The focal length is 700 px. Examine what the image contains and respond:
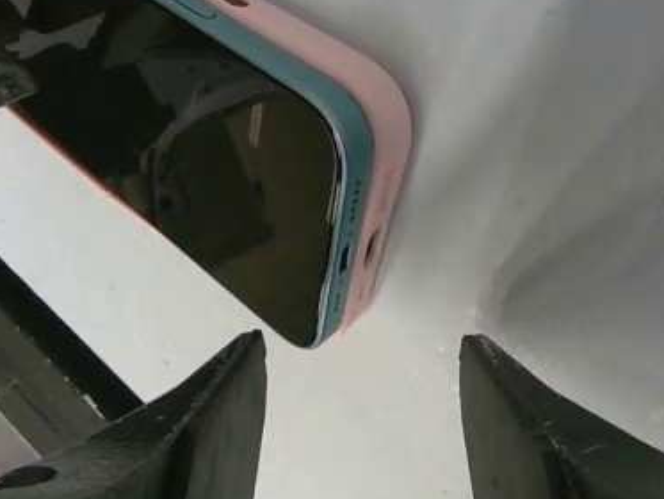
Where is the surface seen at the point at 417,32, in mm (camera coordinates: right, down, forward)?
(16, -41, 133)

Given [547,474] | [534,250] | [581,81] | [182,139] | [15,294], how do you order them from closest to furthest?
[547,474] → [581,81] → [534,250] → [182,139] → [15,294]

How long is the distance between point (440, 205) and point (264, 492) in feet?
0.556

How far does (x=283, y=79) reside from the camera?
135 millimetres

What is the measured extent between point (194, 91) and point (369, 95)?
42 millimetres

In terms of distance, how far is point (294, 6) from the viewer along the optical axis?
5.89 inches

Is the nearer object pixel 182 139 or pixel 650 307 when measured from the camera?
pixel 650 307

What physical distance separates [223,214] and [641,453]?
4.46 inches

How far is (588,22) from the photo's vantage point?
11.1 centimetres

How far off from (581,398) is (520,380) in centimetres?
4.5

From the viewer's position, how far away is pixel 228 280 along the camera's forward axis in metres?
0.181

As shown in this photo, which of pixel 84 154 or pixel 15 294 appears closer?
pixel 84 154

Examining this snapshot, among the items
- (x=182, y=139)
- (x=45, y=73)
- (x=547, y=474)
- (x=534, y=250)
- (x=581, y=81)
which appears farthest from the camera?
(x=45, y=73)

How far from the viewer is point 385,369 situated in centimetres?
18.6

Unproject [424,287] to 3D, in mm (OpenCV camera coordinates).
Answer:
(22, 9, 162)

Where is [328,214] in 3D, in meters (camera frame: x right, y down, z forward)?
(-0.001, -0.007, 0.142)

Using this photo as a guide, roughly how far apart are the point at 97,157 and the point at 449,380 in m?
0.116

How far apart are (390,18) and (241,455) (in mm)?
86

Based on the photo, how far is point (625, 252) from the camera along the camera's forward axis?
4.88 inches

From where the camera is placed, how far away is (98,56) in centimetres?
17.6

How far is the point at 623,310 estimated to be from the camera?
0.130 metres

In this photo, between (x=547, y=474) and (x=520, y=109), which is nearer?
(x=547, y=474)

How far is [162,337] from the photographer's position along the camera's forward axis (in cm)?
26.5
